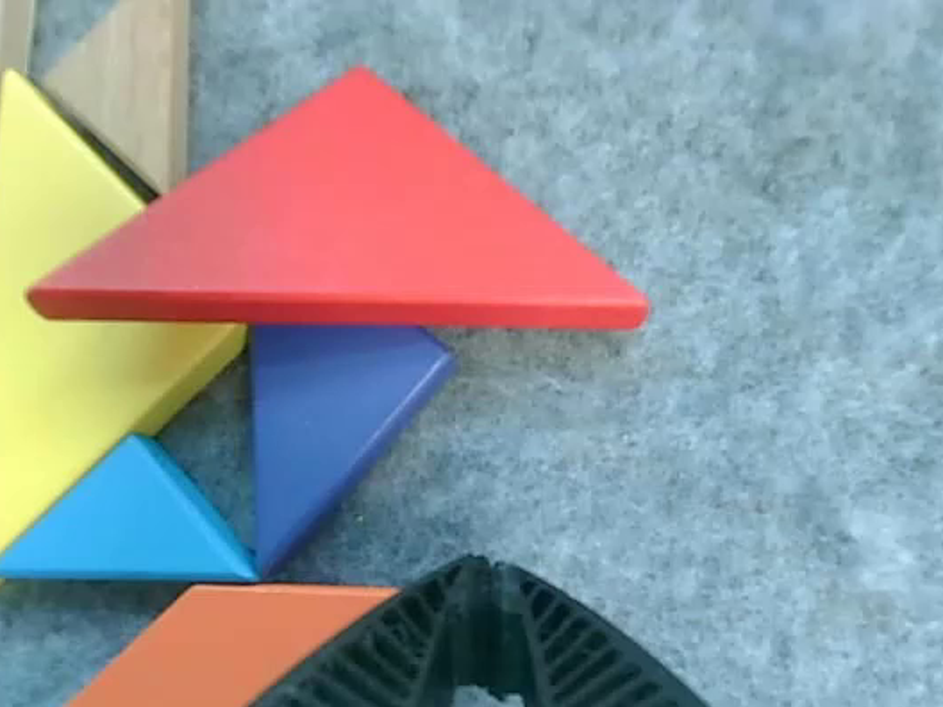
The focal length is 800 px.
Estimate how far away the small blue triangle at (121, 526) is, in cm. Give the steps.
Physical size ≈ 2.3 cm
Endpoints: (121, 580), (123, 442)
Apparent size = √((123 - 121)² + (580 - 442)²) = 138 px
Distance from the camera = focal length · physical size / apparent size = 800 · 2.3 / 138 = 13.3 cm
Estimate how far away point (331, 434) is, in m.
0.132
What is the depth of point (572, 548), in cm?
13.7
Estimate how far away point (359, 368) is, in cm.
13.3
